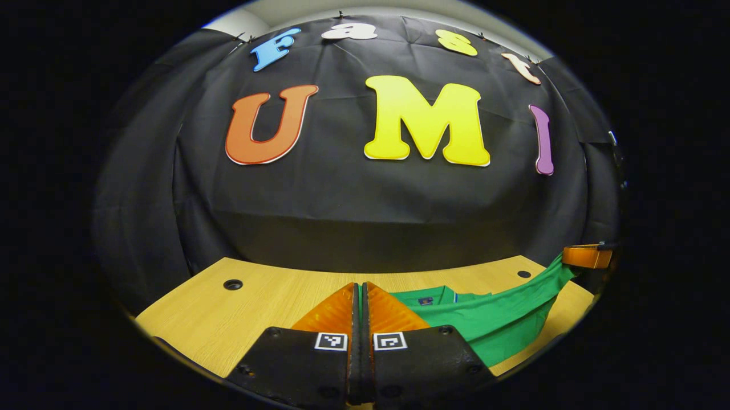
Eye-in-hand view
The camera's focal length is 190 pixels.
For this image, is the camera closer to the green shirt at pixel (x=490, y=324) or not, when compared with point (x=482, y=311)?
yes
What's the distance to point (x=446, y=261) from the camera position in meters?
From the viewpoint of this photo, point (x=446, y=261) is 0.451 meters away.
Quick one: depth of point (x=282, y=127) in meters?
The range from the camera to point (x=282, y=127) is 0.414 meters.
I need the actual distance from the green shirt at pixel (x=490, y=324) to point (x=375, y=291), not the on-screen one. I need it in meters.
The distance separating the green shirt at pixel (x=490, y=324) and point (x=375, y=291) is roughly 0.285 meters.
